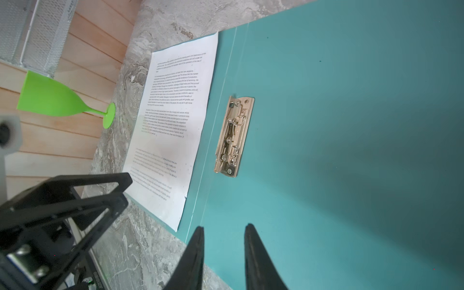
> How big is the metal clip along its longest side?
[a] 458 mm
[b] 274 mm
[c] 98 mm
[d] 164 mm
c
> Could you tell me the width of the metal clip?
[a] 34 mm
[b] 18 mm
a
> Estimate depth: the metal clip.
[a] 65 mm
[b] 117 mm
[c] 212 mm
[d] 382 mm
c
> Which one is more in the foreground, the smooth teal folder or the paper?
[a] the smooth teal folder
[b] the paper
a
